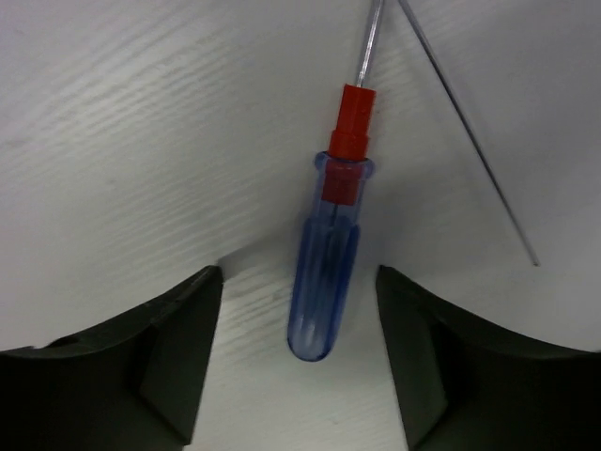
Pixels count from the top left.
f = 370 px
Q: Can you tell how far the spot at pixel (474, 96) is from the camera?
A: Roughly 12.4 cm from the viewpoint.
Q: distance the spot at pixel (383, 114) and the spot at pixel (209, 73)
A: Approximately 6.1 cm.
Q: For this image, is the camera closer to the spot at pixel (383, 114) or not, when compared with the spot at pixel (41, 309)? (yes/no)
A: Yes
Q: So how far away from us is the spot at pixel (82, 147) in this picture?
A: It's roughly 13.5 cm from the lens.
